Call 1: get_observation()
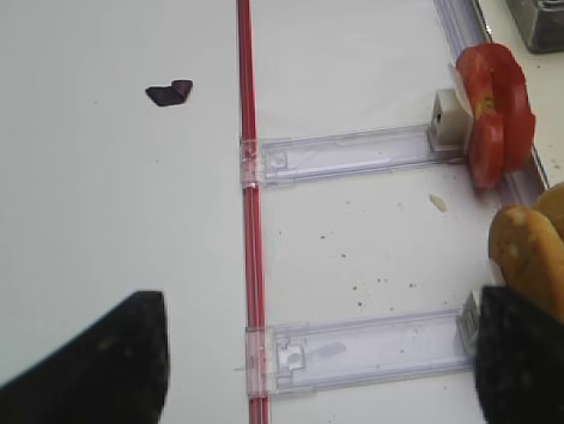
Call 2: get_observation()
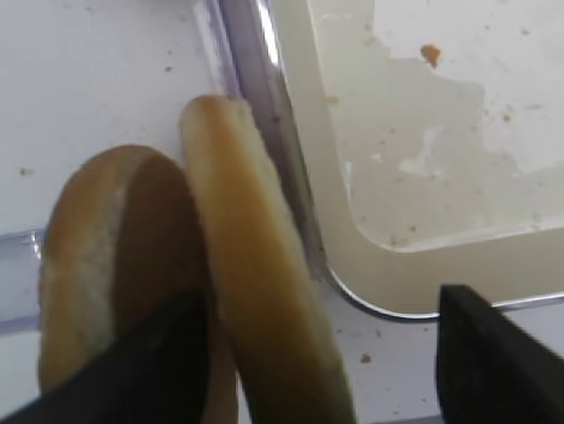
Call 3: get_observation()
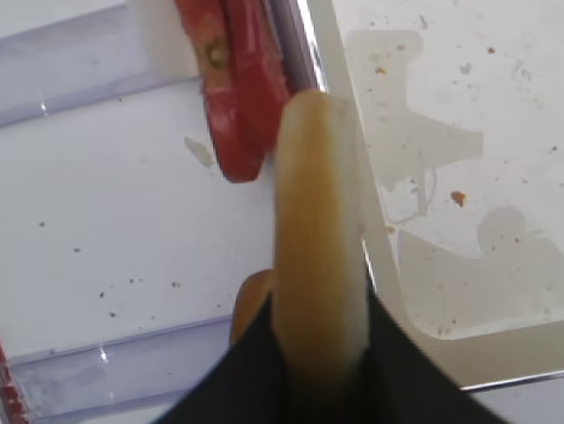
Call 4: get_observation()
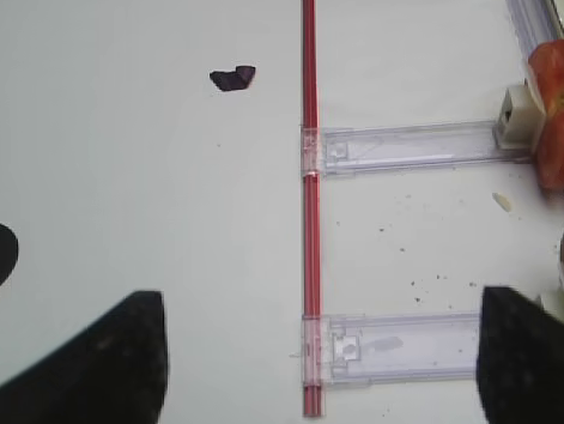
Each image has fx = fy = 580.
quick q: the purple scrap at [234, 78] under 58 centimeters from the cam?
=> Yes.
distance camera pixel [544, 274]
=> 33.6 centimeters.
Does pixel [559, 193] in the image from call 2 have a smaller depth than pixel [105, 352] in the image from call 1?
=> No.
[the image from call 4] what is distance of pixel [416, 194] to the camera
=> 37.7 centimeters.
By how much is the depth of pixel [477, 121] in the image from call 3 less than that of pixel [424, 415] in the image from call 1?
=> 8.5 centimeters.
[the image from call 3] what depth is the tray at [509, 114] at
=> 22.3 centimeters.
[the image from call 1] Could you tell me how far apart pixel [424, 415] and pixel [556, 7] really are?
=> 29.3 centimeters.
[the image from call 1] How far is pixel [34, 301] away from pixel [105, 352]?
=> 31.1 centimeters.
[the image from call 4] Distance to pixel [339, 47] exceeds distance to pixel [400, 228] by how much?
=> 9.0 centimeters.
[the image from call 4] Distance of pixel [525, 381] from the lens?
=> 9.6 centimeters.
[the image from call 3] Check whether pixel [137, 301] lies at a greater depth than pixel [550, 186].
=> Yes.
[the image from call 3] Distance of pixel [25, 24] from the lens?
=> 24.5 centimeters.
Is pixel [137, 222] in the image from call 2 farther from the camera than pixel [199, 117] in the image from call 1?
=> No.
